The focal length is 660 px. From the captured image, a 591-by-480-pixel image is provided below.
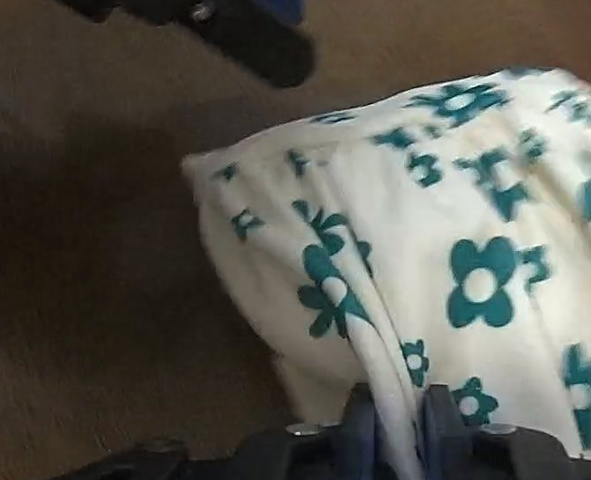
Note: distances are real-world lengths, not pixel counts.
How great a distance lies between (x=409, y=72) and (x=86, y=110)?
0.140 m

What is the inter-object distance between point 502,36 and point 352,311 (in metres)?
0.230

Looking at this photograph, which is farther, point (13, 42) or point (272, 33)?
point (13, 42)

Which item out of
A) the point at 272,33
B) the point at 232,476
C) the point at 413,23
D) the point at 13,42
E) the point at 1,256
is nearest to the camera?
the point at 232,476

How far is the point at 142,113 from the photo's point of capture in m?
0.253

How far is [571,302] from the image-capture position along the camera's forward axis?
0.144 metres

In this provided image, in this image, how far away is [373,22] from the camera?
303mm

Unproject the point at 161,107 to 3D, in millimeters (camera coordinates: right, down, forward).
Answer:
(-54, -52, 255)

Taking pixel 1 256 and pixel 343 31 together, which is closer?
pixel 1 256

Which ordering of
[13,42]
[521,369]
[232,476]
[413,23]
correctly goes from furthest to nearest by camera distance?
1. [413,23]
2. [13,42]
3. [521,369]
4. [232,476]

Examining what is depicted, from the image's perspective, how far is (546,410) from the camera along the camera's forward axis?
0.136m

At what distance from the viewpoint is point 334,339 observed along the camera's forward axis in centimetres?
14.5

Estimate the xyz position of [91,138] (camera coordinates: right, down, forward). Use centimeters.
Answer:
(-7.9, -3.8, 24.2)

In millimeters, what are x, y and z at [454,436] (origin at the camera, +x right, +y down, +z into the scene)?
(26, 33, 104)

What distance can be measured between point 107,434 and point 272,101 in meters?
0.146

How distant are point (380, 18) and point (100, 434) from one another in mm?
228

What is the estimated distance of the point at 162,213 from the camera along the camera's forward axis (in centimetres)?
22.7

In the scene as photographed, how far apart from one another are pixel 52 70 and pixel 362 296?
189 millimetres

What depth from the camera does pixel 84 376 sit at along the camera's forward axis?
0.626 feet

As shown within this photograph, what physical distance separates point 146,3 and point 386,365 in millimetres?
103

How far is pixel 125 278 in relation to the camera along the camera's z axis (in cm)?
21.1

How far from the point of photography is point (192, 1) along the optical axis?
6.41 inches
